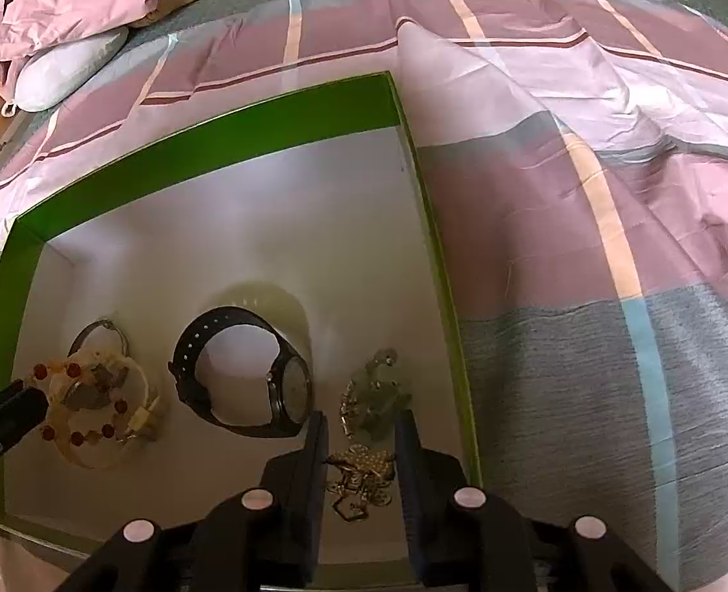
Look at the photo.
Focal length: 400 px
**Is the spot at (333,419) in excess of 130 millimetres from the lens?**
Yes

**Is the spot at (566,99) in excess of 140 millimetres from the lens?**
Yes

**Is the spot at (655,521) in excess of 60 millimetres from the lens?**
Yes

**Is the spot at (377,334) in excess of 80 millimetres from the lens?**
Yes

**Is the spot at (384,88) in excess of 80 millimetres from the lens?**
Yes

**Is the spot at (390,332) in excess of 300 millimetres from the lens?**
No

